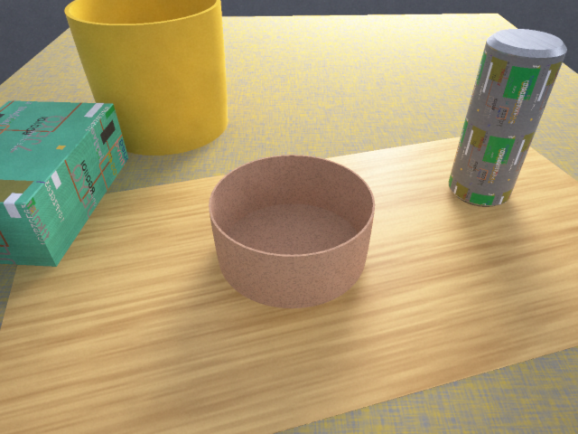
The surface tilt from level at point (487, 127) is 90°.
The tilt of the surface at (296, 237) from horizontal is 0°.
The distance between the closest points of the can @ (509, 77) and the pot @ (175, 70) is 9 inches.
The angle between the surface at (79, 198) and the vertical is 0°.
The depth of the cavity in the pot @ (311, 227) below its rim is 2 inches.
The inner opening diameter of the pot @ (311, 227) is 4 inches.
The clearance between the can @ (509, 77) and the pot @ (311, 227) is 4 inches.
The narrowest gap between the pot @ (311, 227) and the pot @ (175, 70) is 5 inches.
